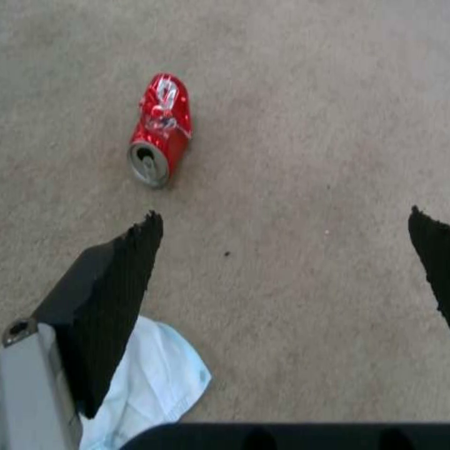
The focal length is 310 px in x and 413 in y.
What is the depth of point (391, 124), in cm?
51.6
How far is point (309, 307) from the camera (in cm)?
33.3
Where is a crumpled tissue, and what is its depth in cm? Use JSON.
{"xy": [156, 381], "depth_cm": 27.2}
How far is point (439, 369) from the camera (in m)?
0.308
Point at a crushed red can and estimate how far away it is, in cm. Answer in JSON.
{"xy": [159, 129], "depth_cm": 39.4}
